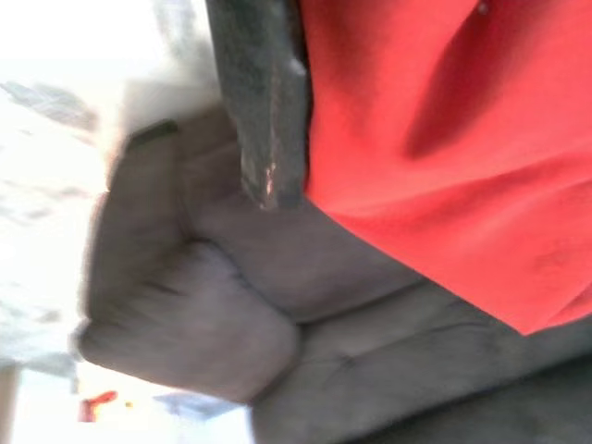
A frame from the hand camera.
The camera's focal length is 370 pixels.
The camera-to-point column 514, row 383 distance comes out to 941 mm.
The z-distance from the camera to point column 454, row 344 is 958 mm.
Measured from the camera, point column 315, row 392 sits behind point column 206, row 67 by 135 mm.
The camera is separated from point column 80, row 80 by 772 mm.
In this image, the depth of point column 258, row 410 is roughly 997 mm.
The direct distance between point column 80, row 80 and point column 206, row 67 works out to 270 mm.
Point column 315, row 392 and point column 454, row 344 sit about 390 mm from each other.
